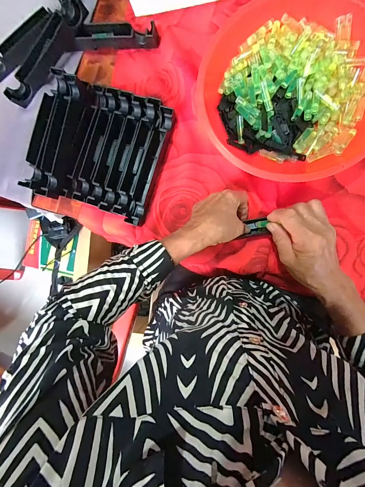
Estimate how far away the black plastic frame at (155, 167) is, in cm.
38.9
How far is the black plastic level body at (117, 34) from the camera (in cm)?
39.8
